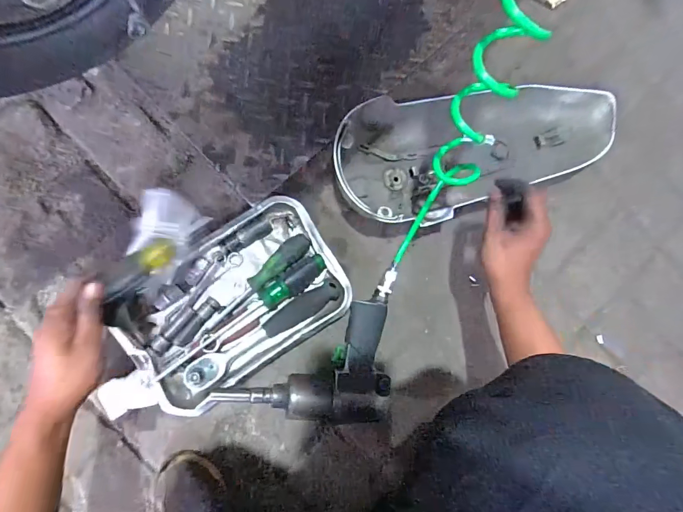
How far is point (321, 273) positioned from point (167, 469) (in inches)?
13.30

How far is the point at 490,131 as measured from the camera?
0.66m

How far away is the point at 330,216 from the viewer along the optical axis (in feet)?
2.00

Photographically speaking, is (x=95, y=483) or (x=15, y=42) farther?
(x=95, y=483)

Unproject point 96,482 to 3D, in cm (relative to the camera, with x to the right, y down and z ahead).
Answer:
(-33.6, 31.1, 53.5)

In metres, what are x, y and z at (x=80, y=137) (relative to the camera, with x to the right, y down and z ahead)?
(-0.375, -0.170, 0.559)

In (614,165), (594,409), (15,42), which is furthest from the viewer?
(614,165)

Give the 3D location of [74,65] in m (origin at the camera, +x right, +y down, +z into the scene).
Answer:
(-0.344, -0.246, 0.502)

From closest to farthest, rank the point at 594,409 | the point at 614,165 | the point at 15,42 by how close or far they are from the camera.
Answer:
the point at 594,409, the point at 15,42, the point at 614,165

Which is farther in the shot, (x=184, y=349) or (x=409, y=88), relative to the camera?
(x=409, y=88)

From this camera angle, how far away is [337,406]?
0.53 metres

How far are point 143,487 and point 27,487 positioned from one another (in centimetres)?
23.6

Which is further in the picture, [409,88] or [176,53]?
[409,88]

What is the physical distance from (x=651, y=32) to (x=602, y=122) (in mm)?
185

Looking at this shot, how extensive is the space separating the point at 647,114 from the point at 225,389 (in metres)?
0.89

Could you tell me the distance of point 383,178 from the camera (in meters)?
0.62

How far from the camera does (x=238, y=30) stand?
600mm

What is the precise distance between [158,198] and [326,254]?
0.25 meters

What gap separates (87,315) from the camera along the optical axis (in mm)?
393

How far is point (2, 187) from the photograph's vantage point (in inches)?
20.87

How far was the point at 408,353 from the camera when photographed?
2.063ft

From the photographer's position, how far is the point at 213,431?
56.4 centimetres

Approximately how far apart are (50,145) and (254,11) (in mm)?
361
